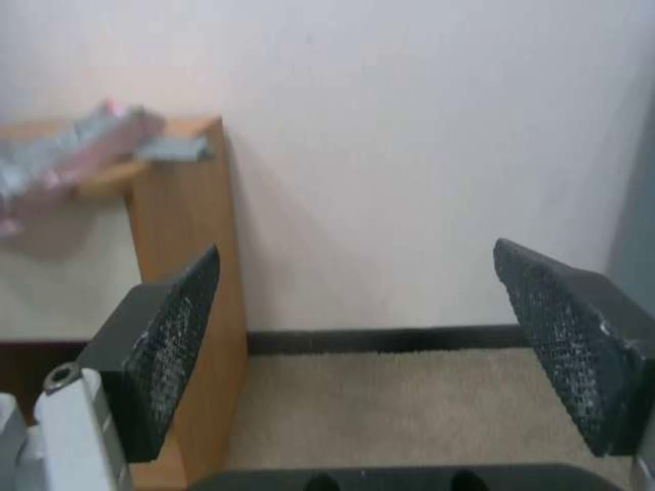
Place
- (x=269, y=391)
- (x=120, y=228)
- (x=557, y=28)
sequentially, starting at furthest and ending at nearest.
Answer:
(x=269, y=391), (x=557, y=28), (x=120, y=228)

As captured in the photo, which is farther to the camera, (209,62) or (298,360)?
(298,360)

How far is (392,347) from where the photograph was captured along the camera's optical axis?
2.701 feet

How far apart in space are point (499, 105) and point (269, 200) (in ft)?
1.573

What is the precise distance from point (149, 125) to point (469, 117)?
55.1 centimetres

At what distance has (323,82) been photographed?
24.44 inches

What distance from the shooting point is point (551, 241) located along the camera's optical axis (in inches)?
28.80

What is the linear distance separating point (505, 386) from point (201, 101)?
0.794 m

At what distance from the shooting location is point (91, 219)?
372mm

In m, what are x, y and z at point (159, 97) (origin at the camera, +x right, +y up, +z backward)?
(-0.318, 0.210, -0.628)

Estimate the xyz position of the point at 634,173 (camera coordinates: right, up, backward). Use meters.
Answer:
(0.638, 0.109, -0.673)

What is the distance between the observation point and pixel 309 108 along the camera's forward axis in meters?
0.634

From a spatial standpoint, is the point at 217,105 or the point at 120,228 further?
the point at 217,105

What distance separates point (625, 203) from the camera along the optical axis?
69.9 centimetres

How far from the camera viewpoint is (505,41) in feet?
1.962

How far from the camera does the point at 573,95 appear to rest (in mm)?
623

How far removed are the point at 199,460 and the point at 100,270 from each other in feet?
0.933

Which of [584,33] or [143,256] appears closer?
[143,256]

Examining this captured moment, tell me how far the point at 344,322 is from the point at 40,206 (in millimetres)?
607

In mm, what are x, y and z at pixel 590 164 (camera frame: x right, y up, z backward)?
(545, 124, -672)

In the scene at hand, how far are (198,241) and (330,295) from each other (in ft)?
1.136

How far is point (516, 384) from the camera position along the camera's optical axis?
74.8cm

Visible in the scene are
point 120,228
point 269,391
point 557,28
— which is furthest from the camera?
point 269,391
